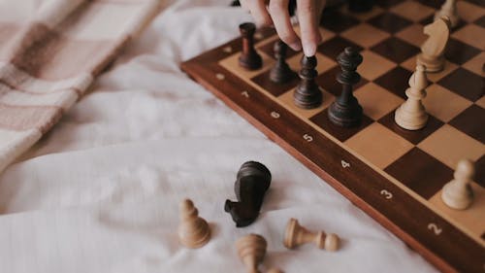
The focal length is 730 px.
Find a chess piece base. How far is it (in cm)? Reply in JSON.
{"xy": [345, 114], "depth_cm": 66.8}
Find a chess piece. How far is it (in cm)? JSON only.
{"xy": [346, 98], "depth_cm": 66.7}
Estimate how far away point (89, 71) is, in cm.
74.6
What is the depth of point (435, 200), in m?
0.60
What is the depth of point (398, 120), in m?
0.67
